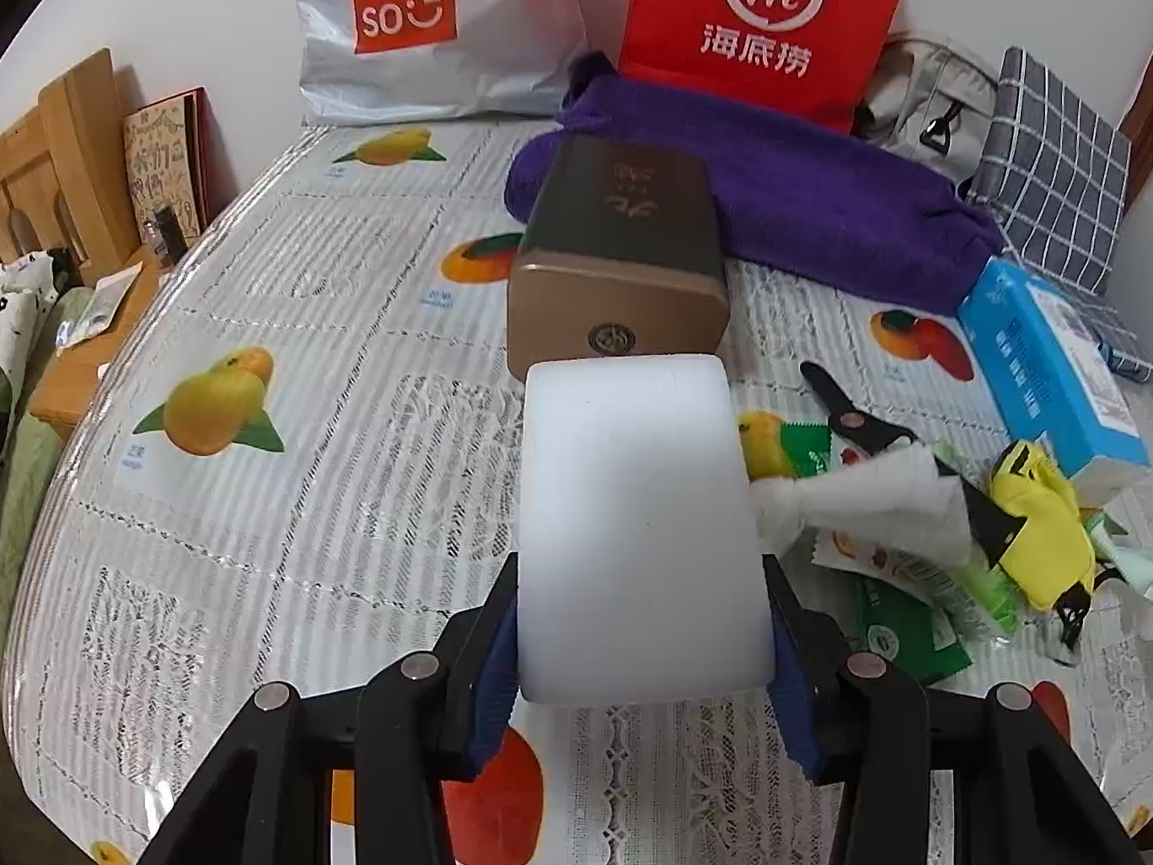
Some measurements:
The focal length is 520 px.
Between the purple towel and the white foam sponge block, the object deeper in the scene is the purple towel.
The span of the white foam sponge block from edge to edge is 4.8 centimetres.
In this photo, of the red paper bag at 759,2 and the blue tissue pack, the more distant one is the red paper bag.
